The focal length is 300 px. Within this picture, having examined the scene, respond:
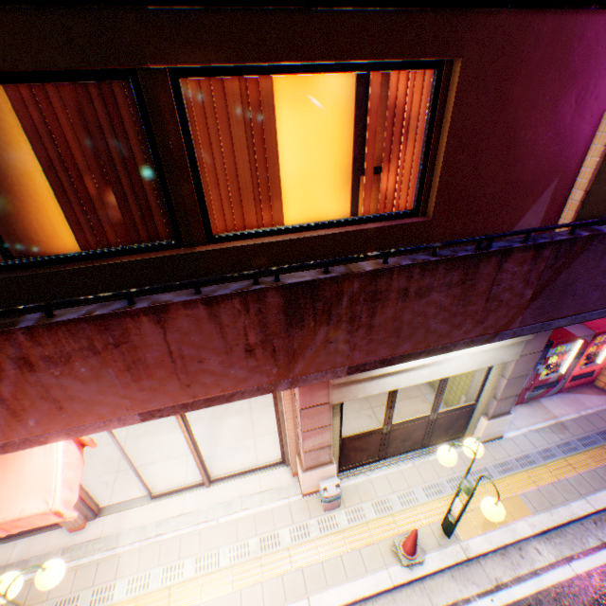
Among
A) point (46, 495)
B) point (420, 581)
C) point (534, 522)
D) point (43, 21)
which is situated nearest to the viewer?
point (43, 21)

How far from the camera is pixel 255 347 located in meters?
2.63

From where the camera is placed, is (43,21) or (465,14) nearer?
(43,21)

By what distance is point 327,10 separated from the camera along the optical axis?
2.60 m

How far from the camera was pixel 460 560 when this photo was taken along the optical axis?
5.14 meters

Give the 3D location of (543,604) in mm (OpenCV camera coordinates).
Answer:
(3803, 4778, 4801)

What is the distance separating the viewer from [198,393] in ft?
9.01

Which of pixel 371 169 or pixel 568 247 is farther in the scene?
pixel 371 169

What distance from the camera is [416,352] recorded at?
10.6 feet

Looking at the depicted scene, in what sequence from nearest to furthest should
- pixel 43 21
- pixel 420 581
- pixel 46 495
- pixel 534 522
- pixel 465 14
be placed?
pixel 43 21
pixel 465 14
pixel 46 495
pixel 420 581
pixel 534 522

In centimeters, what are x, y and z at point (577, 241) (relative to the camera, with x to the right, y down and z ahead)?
(265, -59, 293)

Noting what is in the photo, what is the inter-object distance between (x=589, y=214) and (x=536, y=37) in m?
1.90

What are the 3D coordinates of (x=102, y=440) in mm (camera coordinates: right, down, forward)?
(-4831, 3323, 7309)

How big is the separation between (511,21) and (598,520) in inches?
321

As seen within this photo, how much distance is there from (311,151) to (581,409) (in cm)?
892

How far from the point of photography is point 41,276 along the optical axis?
10.3 ft

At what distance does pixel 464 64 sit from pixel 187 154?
294cm

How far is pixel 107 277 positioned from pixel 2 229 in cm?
133

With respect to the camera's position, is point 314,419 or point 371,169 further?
point 314,419

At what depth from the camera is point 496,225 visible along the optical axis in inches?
168

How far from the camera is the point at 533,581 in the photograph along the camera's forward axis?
5.03m

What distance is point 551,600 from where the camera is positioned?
483 cm

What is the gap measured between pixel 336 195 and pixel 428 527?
19.8ft
